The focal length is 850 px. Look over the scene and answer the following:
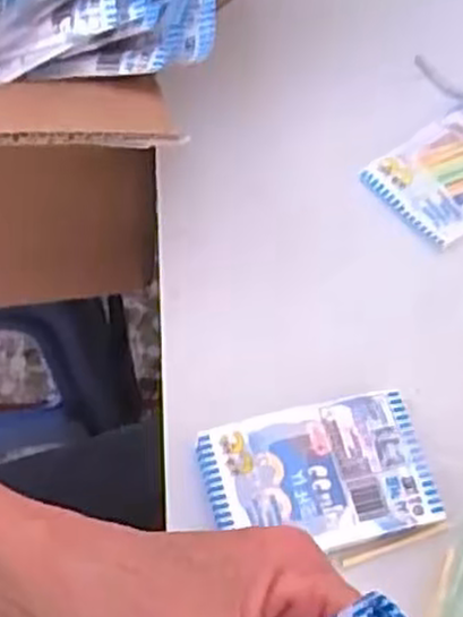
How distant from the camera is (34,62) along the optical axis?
18.86 inches

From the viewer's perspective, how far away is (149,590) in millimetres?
245

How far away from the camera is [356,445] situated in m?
0.41

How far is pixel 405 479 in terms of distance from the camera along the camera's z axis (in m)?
0.41

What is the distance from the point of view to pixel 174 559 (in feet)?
0.84

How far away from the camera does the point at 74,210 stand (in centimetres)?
58.2

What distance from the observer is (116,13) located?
46.9 cm

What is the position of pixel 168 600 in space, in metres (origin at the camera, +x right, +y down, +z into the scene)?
(-0.019, 0.087, 0.245)

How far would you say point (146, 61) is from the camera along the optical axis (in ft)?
1.53

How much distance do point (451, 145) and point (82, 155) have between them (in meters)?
0.23

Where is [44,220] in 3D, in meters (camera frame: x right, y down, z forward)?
(-0.127, -0.059, 0.585)

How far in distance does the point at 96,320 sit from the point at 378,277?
0.53 meters

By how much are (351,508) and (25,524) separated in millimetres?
182

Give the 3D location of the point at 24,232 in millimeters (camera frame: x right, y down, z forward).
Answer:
(-143, -51, 592)

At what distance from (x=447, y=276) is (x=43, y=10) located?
10.22 inches

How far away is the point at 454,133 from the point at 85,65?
0.713 feet

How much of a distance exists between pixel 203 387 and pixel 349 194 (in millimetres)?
144

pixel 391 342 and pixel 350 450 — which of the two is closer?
pixel 350 450

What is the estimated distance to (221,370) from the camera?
45.4 cm
